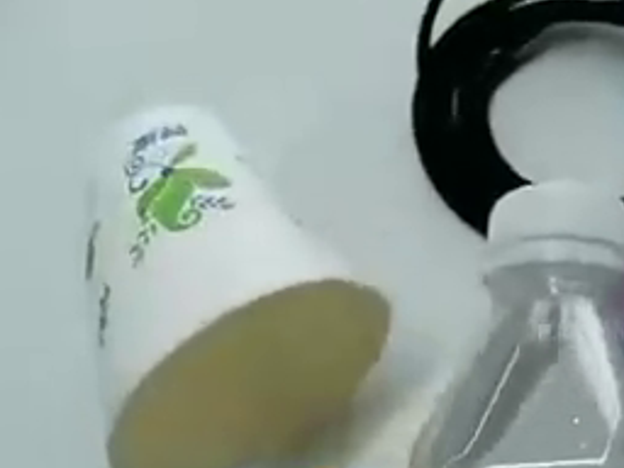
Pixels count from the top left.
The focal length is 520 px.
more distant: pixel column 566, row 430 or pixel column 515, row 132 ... Pixel column 515, row 132
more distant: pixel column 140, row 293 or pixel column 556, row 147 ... Pixel column 556, row 147
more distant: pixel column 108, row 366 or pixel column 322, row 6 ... Pixel column 322, row 6
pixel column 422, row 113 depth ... 153 mm
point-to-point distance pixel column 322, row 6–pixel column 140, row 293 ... 153 mm
